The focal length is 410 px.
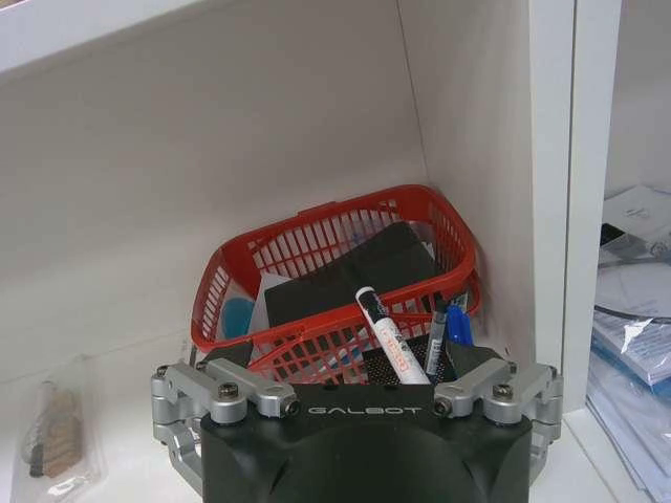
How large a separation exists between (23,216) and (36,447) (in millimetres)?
248

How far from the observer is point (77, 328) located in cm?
53.3

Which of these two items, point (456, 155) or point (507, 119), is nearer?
point (507, 119)

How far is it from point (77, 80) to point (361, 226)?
1.032 ft

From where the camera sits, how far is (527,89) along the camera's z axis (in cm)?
18.6

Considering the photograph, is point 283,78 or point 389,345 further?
point 283,78

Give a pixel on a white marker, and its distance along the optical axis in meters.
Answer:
[390,337], 0.275 meters

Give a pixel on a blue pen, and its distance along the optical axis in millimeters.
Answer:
(458, 328), 257 millimeters

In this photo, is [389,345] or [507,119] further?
[389,345]

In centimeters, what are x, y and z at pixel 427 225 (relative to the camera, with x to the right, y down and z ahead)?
(10.5, -3.1, 44.7)

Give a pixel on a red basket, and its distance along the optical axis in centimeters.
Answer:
[316, 257], 48.7 centimeters

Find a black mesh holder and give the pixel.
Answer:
(380,368)

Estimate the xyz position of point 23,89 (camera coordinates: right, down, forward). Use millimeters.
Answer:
(-285, -153, 376)

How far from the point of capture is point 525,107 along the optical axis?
0.632 ft

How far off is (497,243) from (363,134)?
200 mm

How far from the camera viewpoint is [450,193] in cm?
38.5

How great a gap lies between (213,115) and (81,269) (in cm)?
25.3

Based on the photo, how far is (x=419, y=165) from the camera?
0.45 meters

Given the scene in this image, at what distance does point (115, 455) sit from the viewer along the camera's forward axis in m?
0.41

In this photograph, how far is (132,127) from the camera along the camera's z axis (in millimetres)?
403

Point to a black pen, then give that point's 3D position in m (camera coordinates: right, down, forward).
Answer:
(437, 333), at (0.071, 0.052, 0.271)

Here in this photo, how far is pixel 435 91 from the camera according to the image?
33.5cm
